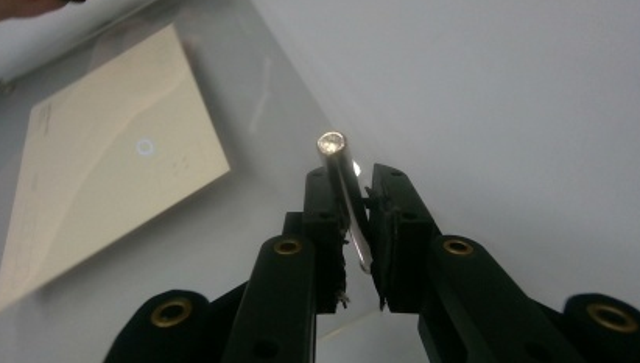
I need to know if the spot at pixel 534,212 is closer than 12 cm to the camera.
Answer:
No
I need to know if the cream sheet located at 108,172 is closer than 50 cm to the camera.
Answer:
Yes
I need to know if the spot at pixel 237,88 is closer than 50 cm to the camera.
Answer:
Yes
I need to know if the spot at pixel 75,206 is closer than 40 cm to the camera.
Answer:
Yes
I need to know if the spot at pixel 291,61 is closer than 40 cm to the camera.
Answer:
Yes
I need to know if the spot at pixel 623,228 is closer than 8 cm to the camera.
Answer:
No
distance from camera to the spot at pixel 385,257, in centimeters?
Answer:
8.1
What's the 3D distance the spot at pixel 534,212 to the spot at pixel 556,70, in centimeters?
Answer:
9.6
